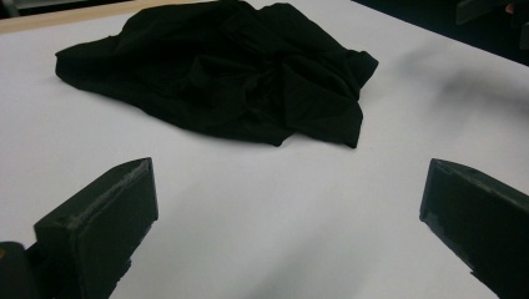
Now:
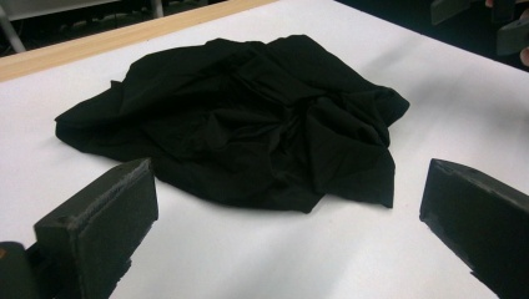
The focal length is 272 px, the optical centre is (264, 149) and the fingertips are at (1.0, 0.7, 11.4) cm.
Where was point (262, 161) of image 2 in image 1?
[237, 94]
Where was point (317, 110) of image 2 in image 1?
[292, 60]
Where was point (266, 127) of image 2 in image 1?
[245, 73]
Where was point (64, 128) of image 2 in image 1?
[63, 63]
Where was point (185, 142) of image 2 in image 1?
[172, 85]
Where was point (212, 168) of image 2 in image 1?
[194, 104]
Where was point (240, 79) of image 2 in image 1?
[224, 31]
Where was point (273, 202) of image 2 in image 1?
[246, 132]
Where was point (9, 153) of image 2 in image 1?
[12, 86]
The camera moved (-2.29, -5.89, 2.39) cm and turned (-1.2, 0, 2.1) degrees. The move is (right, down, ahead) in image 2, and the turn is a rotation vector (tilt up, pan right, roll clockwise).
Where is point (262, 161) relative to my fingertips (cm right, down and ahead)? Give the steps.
Match in image 1: (237, 94)
Lens distortion: small
Without the rotation = (237, 94) rotated by (1.2, 0, -2.1) degrees = (235, 89)
Disparity in y = 89 - 161 = -72 px
Pixels from centre = 89 - 149 = -60 px
Depth = (focal length * move down - pixels from centre * move ahead) / disparity = (272 * (-5.89) - (-60) * 2.39) / (-72) = (-1602.08 - (-143.4)) / (-72) = -1458.68 / (-72) = 20.3 cm
Right of the camera = (x - centre x) * depth / focal length = (262 - 264) * 20.3 / 272 = -0.1 cm
Down from the camera = (y - centre y) * depth / focal length = (161 - 149) * 20.3 / 272 = 0.9 cm
Offset = (right, down, depth) - fingertips = (-0.1, 0.9, 20.3) - (1.0, 0.7, 11.4) = (-1.1, 0.2, 8.9) cm
Would closing now pinch that exact spot? no
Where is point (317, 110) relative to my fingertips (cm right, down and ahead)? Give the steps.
Match in image 1: (292, 60)
Lens distortion: small
Without the rotation = (292, 60) rotated by (1.2, 0, -2.1) degrees = (289, 53)
Disparity in y = 53 - 110 = -57 px
Pixels from centre = 53 - 149 = -96 px
Depth = (focal length * move down - pixels from centre * move ahead) / disparity = (272 * (-5.89) - (-96) * 2.39) / (-57) = (-1602.08 - (-229.44)) / (-57) = -1372.64 / (-57) = 24.1 cm
Right of the camera = (x - centre x) * depth / focal length = (317 - 264) * 24.1 / 272 = 4.7 cm
Down from the camera = (y - centre y) * depth / focal length = (110 - 149) * 24.1 / 272 = -3.5 cm
Offset = (right, down, depth) - fingertips = (4.7, -3.5, 24.1) - (1.0, 0.7, 11.4) = (3.7, -4.2, 12.7) cm
Would closing now pinch that exact spot? no
